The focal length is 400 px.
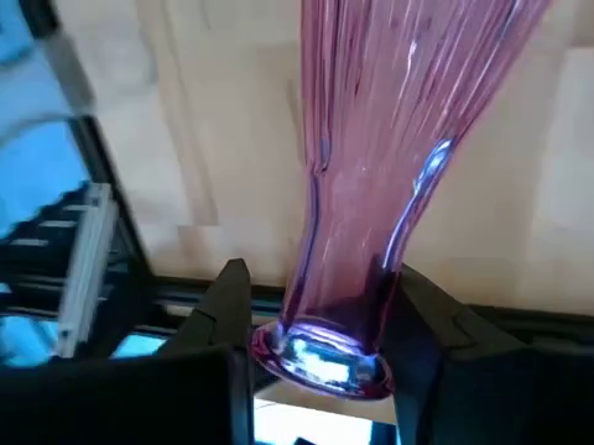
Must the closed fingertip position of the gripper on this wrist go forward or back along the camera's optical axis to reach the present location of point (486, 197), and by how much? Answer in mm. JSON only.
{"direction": "forward", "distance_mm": 171}

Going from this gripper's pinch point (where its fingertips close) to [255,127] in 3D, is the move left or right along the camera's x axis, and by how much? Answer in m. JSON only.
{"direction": "left", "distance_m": 0.036}

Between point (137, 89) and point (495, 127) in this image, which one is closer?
point (495, 127)

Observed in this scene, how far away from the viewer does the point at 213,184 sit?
335 millimetres

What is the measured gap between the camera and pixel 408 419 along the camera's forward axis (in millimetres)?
88

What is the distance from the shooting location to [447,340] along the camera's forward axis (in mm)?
69

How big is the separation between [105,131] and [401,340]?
0.324 m

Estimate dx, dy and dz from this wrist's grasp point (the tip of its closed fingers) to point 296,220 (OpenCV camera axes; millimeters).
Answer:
(-5, -20, 224)

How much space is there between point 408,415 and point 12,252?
52.3 cm

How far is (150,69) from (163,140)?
0.056 m

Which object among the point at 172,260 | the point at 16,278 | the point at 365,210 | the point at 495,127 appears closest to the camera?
the point at 365,210

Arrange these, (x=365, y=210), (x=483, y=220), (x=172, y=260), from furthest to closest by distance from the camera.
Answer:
(x=172, y=260) → (x=483, y=220) → (x=365, y=210)

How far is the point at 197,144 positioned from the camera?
317 mm

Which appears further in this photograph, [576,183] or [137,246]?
[137,246]

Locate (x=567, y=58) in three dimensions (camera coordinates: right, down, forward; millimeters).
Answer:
(148, -90, 227)

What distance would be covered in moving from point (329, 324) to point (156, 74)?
264 millimetres

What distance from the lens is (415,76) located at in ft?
0.274

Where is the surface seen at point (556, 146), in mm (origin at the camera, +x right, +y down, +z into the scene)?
(158, -47, 253)

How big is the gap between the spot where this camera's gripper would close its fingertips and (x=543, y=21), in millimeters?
210

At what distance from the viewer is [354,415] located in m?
0.435

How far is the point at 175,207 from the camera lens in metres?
0.359

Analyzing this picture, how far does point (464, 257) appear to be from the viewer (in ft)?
1.022

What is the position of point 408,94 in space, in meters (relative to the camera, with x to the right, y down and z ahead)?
(0.023, -0.027, 0.085)

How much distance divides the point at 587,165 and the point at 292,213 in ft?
0.651

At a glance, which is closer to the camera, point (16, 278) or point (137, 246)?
point (137, 246)

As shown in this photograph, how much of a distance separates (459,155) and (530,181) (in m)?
0.048

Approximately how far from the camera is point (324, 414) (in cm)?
44.4
